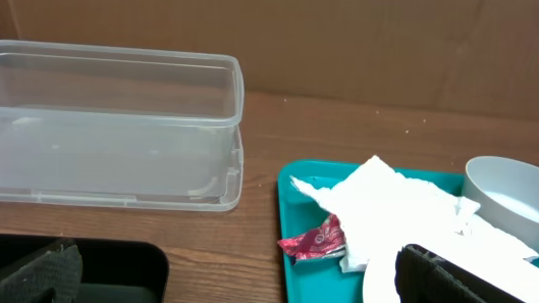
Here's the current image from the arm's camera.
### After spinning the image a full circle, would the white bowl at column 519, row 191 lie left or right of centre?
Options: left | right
right

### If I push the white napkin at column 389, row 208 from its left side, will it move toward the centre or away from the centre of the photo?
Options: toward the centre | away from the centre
away from the centre

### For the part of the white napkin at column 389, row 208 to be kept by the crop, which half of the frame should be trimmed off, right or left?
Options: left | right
left

